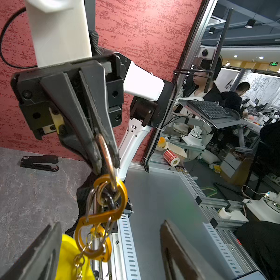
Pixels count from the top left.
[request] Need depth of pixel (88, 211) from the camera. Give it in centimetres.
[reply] 9.8 cm
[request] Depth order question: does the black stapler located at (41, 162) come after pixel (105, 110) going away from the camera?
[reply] yes
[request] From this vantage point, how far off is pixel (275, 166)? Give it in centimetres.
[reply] 221.3 cm
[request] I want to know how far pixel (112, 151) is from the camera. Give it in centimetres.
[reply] 9.8 cm
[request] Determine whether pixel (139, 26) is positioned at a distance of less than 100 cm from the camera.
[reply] yes
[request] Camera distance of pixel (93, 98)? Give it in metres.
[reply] 0.113 m
